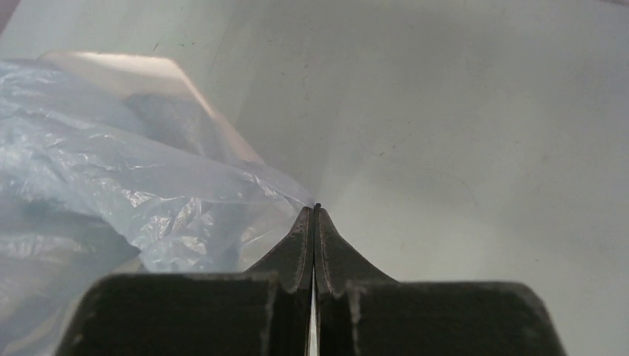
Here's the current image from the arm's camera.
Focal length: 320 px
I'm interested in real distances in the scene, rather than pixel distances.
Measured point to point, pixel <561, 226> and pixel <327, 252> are 42.8 cm apart.
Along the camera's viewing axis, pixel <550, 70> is 42.8 cm out.
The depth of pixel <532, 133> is 41.8 cm.
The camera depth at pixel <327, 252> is 9.1 cm.
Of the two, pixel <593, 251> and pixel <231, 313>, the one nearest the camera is pixel <231, 313>.
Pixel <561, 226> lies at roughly 39.4 cm from the camera.
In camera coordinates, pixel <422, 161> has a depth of 43.3 cm.
